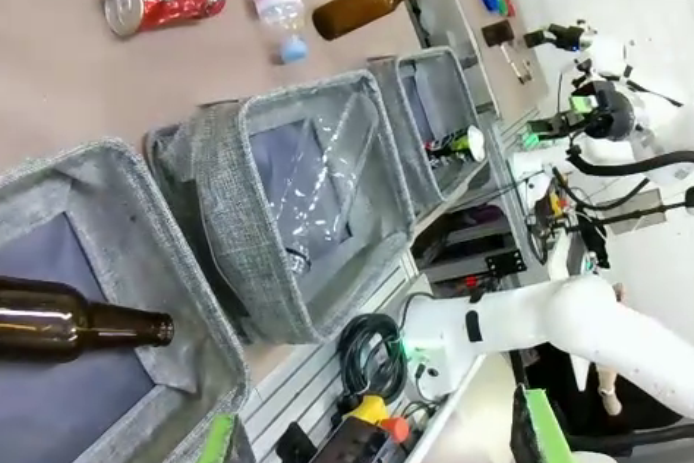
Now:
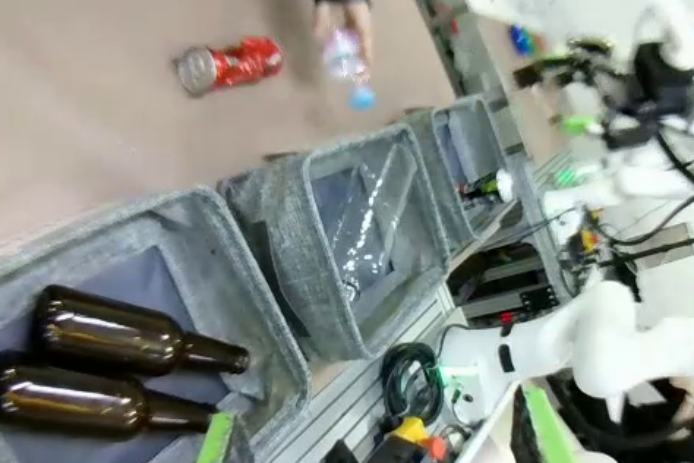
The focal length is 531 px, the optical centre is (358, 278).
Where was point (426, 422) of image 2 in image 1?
[388, 400]
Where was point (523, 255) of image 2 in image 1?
[488, 217]
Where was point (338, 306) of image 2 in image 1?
[283, 282]
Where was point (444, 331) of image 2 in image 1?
[407, 300]
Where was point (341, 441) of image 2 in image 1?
[295, 424]
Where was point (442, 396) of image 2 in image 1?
[406, 371]
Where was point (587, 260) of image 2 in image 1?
[556, 224]
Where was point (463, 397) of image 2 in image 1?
[427, 372]
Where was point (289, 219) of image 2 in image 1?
[222, 177]
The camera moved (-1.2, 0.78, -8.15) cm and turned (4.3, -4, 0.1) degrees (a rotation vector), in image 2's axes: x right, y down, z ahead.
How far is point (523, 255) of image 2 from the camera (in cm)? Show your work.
Match in image 1: (488, 217)
Lens distortion: small
With the camera's turn undone = (488, 217) rotated by (-4.3, 4, -0.1) degrees = (527, 256)
Shift in x = 527 - 523 = 4 px, too small to triangulate
Estimated depth ≈ 234.8 cm
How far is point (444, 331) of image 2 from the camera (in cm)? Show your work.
Match in image 1: (407, 300)
Lens distortion: small
With the camera's turn undone = (407, 300) rotated by (-4.3, 4, -0.1) degrees = (445, 340)
Shift in y = 340 - 331 = 9 px, too small to triangulate
Estimated depth ≈ 110.8 cm
